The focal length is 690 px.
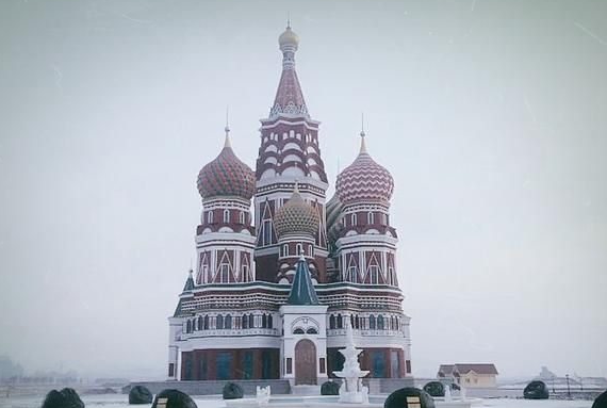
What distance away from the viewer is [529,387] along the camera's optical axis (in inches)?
1168

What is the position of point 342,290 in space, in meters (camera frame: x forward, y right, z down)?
(40.84, 2.31, 5.12)

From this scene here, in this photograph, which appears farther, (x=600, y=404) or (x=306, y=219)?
(x=306, y=219)

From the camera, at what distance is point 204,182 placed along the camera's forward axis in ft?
143

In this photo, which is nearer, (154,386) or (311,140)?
(154,386)

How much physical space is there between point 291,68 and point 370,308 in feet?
62.5

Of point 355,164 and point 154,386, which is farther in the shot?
point 355,164

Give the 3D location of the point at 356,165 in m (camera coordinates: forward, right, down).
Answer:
(46.14, 3.54, -2.57)

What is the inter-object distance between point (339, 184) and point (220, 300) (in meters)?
11.9

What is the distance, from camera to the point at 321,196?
47220 millimetres

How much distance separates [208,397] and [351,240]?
15.3 m

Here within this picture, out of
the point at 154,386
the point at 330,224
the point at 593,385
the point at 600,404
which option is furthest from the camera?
the point at 330,224

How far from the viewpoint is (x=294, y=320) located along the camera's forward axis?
3828 centimetres

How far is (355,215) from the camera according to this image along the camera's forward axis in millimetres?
45083

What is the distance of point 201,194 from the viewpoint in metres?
43.9

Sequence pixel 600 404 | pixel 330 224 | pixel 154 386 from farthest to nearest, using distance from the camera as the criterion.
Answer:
pixel 330 224
pixel 154 386
pixel 600 404

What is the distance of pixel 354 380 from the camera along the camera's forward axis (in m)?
25.5

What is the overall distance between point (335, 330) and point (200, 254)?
960 cm

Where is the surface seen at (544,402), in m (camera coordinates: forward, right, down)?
(27.31, 9.55, 7.84)

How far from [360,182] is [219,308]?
1251cm

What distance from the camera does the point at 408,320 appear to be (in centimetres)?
4610

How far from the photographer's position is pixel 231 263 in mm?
42025

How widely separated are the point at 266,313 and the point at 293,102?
52.6ft
